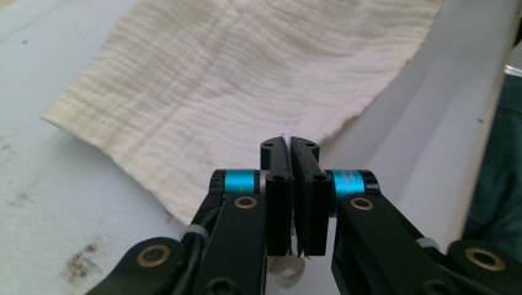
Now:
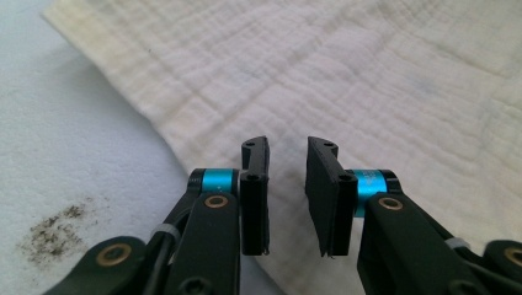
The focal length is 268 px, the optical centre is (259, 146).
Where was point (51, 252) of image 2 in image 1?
[79, 275]
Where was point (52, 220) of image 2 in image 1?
[77, 256]
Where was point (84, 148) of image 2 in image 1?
[92, 206]
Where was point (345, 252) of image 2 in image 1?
on the gripper
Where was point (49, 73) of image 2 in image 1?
[64, 158]
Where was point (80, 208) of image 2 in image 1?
[94, 245]
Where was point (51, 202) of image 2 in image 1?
[75, 244]
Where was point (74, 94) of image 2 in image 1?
[81, 170]
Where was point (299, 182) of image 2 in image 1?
hidden
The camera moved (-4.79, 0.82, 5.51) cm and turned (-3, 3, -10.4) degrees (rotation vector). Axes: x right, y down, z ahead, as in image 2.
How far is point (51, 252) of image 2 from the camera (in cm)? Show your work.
Match in image 1: (79, 275)
Lens distortion: small
With the camera's turn undone = (79, 275) rotated by (3, -3, 10.4) degrees = (42, 227)
Shift in y = 227 - 252 = -25 px
Pixels from centre = 227 - 146 = 81 px
Depth = (focal length · move down - pixels from centre · move ahead) / shift = (268 · 0.82 - 81 · 5.51) / (-25) = (219.76 - 446.31) / (-25) = -226.55 / (-25) = 9.1 cm
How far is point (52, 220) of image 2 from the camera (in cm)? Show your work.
Match in image 1: (77, 256)
Lens distortion: small
With the camera's turn undone = (77, 256) rotated by (3, -3, 10.4) degrees = (43, 208)
Shift in y = 208 - 220 = -12 px
Pixels from centre = 208 - 146 = 62 px
Depth = (focal length · move down - pixels from centre · move ahead) / shift = (268 · 0.82 - 62 · 5.51) / (-12) = (219.76 - 341.62) / (-12) = -121.86 / (-12) = 10.2 cm
